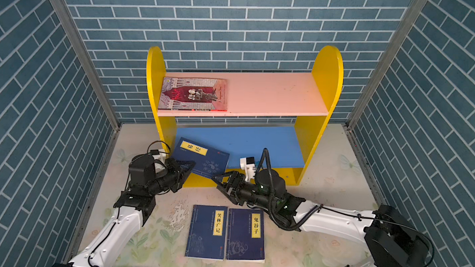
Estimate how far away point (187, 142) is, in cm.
87.6
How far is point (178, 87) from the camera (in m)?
0.758
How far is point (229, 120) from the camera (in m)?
1.292
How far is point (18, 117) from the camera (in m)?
0.679
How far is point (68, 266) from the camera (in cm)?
42.4
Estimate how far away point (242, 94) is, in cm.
75.8
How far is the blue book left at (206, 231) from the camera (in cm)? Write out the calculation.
True size ≈ 14.3 cm
Opposite edges: (187, 229), (226, 233)
Size in pixels = √((226 - 187)² + (233 - 229)²) = 39 px
Focal length ≈ 250 px
Distance from the camera = focal length × true size / size in pixels = 250 × 14.3 / 39 = 91.7 cm
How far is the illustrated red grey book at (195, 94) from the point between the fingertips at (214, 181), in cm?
27.8
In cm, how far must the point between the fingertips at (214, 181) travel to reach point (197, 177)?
5.9
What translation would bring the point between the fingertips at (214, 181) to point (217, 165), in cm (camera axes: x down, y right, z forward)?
-4.7, 0.8, 5.5
